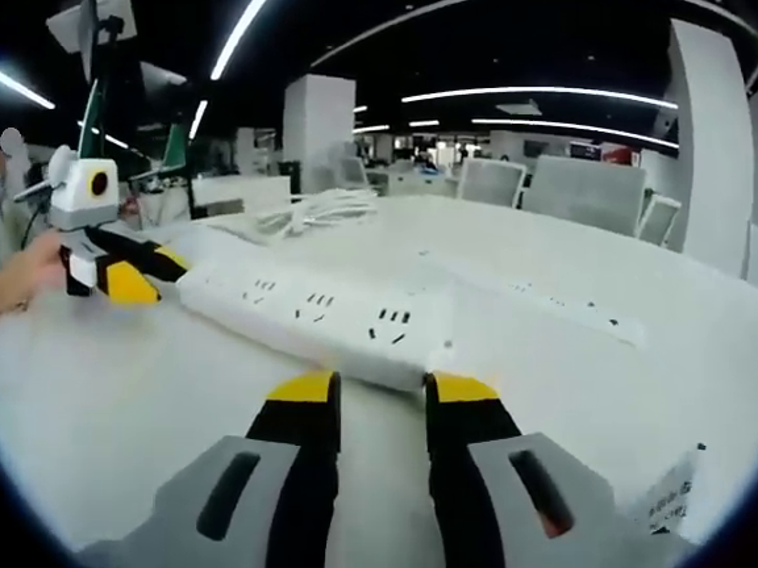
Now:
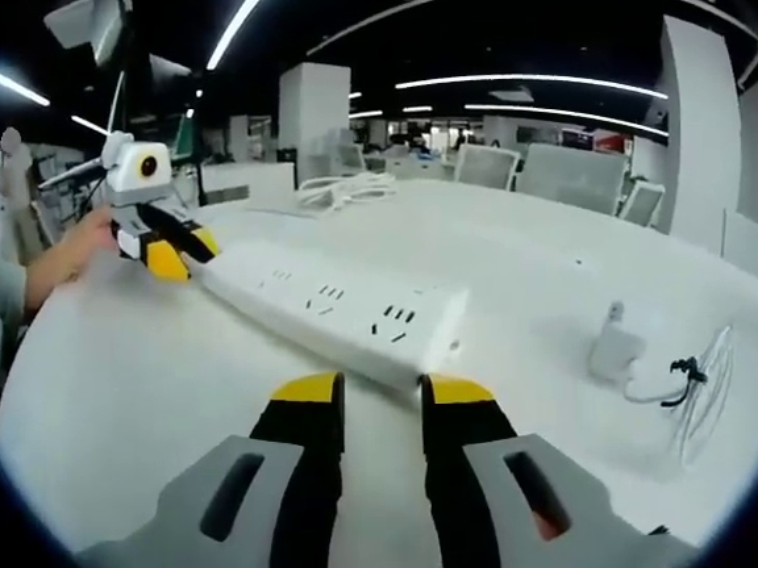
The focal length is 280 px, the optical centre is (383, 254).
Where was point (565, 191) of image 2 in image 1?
[577, 208]
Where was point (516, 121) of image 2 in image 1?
[523, 135]
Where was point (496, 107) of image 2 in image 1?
[504, 121]
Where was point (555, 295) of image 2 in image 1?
[574, 393]
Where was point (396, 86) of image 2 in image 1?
[402, 99]
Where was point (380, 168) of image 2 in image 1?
[383, 184]
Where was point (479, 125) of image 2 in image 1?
[486, 140]
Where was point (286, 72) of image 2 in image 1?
[291, 84]
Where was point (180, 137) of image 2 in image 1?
[170, 149]
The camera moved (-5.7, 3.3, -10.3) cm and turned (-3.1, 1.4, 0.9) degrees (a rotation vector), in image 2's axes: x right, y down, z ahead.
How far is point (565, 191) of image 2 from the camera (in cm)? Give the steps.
Same point in image 1: (577, 208)
Lens distortion: too large to triangulate
Depth by eye ≈ 90.0 cm
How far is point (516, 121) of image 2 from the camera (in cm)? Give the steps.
Same point in image 1: (523, 135)
Lens distortion: too large to triangulate
Depth by eye ≈ 403.4 cm
